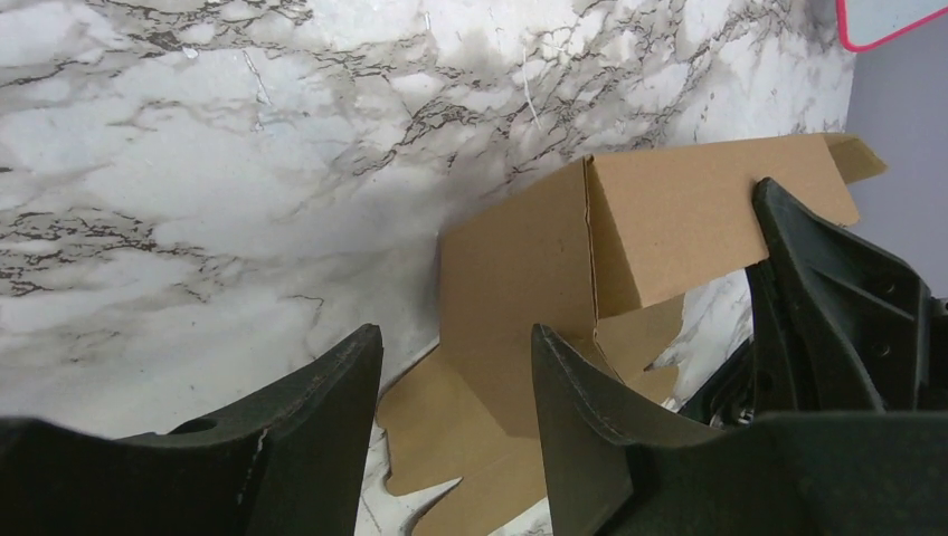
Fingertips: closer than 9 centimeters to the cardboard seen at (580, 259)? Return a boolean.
true
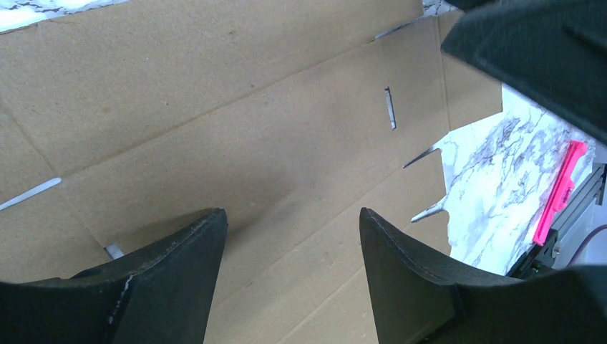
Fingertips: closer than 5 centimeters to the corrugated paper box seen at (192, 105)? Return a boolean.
false
